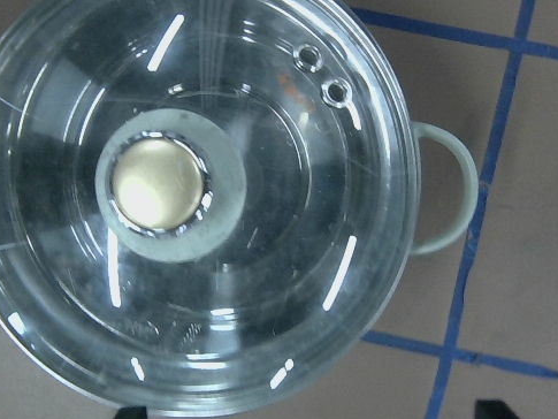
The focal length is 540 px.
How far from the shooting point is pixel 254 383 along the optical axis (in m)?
0.284

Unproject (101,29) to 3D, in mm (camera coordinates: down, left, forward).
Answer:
(-103, 101, 306)

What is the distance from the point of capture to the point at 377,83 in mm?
279

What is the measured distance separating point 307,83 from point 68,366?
0.714 feet

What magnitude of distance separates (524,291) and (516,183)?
0.272ft

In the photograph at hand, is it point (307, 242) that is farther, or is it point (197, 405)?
point (307, 242)

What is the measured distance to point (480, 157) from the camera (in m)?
0.406

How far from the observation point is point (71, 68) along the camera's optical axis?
1.029 feet

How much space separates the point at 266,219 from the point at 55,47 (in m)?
0.172

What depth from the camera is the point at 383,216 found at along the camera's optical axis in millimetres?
285

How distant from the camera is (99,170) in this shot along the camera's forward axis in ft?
0.796

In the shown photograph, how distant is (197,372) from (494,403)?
7.22 inches

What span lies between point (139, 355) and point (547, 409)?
320mm

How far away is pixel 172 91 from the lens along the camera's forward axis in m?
0.365

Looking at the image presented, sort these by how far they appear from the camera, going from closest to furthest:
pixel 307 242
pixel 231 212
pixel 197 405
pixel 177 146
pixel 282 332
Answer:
pixel 177 146, pixel 231 212, pixel 197 405, pixel 282 332, pixel 307 242

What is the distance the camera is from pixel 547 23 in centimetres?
39.8

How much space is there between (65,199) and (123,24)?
112 millimetres

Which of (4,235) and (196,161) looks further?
(4,235)

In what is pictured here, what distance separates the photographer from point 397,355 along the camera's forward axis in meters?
0.416

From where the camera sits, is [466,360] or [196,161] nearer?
[196,161]

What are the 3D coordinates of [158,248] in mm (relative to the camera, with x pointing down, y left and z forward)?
(17, 54, 238)

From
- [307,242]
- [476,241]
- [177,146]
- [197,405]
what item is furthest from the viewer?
[476,241]

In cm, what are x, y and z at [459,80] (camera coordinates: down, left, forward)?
(-9.6, -13.4, 40.2)
